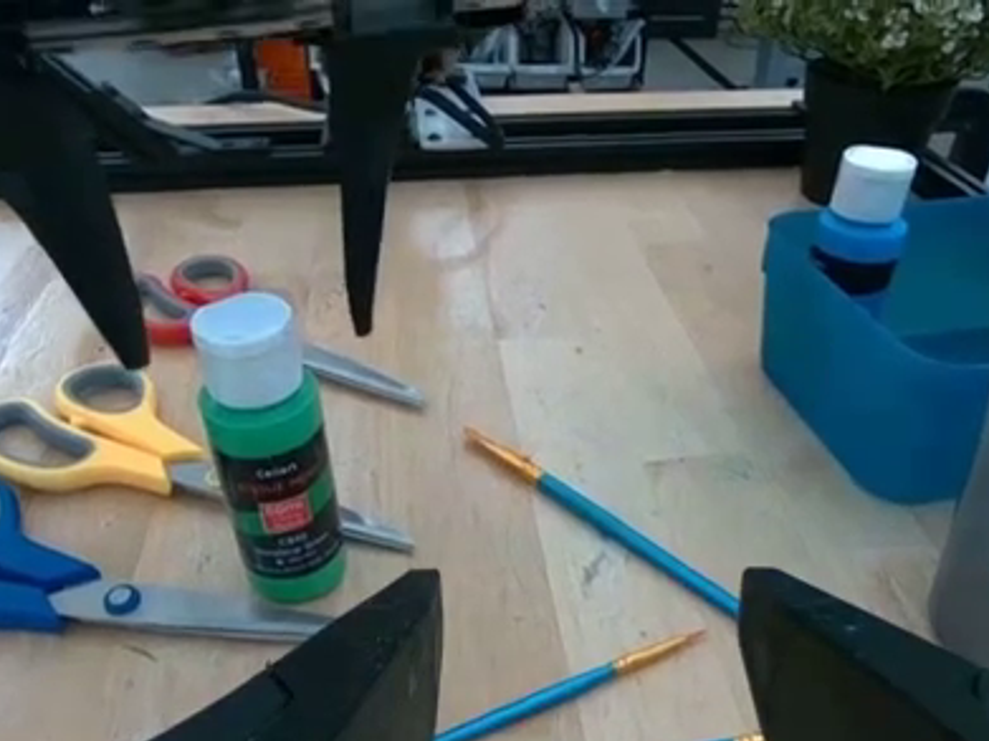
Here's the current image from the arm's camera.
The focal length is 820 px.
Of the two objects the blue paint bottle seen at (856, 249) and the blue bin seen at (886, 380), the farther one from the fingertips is the blue paint bottle.
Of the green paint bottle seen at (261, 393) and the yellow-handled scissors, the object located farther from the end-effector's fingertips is the yellow-handled scissors.
